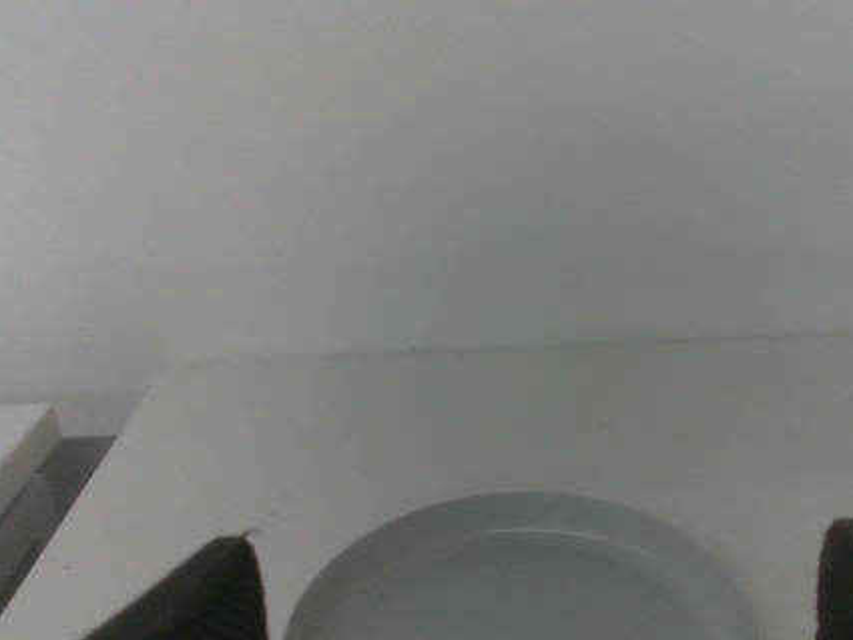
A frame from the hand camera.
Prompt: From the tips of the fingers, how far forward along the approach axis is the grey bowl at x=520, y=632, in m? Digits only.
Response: 0.224

